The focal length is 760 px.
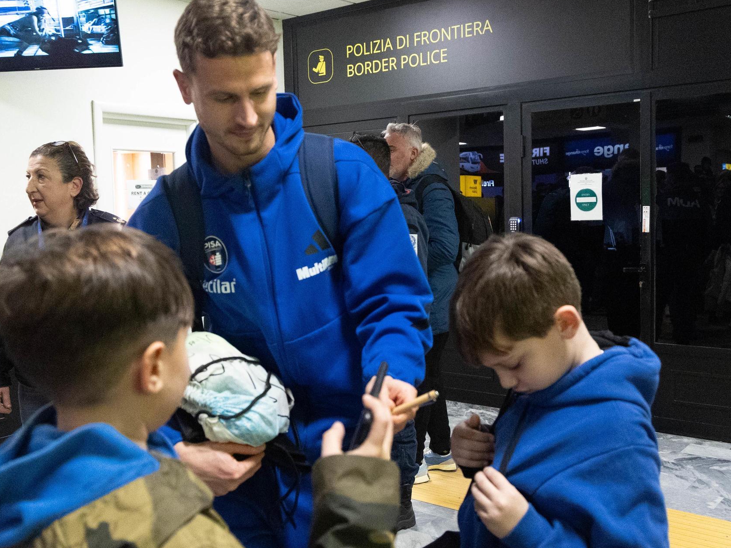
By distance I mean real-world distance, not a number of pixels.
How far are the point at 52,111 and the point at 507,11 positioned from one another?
10.5 feet

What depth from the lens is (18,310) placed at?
802 mm

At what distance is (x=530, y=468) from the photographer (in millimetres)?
1184

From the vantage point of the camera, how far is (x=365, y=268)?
139 centimetres

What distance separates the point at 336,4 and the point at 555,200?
245 centimetres

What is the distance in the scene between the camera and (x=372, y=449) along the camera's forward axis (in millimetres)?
893

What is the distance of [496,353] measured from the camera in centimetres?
123

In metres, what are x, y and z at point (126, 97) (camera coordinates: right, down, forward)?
(-1.75, -1.29, 5.53)

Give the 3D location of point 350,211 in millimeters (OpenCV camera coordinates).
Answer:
(-28, -116, 1409)

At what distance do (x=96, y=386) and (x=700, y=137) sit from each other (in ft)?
14.9

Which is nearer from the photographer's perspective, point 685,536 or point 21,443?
point 21,443

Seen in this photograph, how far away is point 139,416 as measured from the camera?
878 mm

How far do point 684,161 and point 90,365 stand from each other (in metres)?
4.53

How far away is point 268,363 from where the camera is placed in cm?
141

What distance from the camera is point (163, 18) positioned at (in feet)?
19.0

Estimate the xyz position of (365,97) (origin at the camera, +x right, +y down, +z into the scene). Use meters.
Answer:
(0.00, -1.44, 6.20)

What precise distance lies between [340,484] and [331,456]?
39 mm

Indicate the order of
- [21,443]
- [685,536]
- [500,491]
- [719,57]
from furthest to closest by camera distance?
[719,57] > [685,536] > [500,491] > [21,443]

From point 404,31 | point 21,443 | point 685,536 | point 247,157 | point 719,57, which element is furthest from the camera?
point 404,31

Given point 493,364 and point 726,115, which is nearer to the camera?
point 493,364

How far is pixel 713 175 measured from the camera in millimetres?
4572

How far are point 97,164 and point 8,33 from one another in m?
1.12
